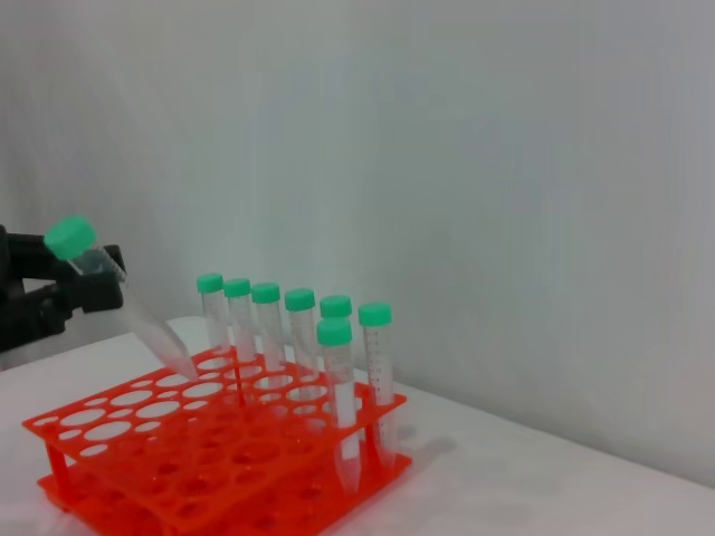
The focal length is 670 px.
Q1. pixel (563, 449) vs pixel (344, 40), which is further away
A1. Pixel (344, 40)

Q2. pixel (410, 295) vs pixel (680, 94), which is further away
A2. Pixel (410, 295)

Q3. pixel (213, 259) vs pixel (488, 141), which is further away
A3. Pixel (213, 259)

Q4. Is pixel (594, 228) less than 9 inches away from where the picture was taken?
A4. Nope

